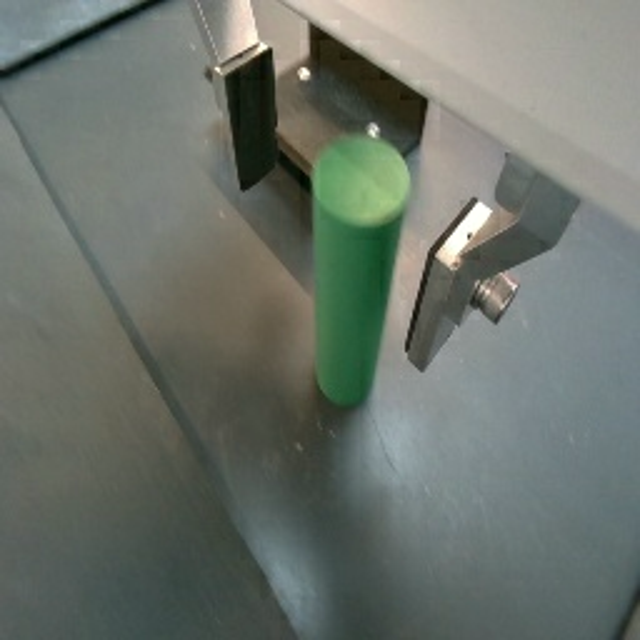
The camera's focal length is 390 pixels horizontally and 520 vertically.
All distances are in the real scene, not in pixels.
| range point (396,503) to point (88,473) | 129 millimeters. |
| point (126,86) z distance from camera | 330 millimeters. |
| farther-by point (396,503) vs point (88,473) | 36 millimeters. |
| more distant of point (21,193) / point (173,433) | Point (21,193). |
| dist point (126,86) to point (21,193) | 130 millimeters. |
| proximity winner point (126,226) vs point (468,543) | Point (468,543). |
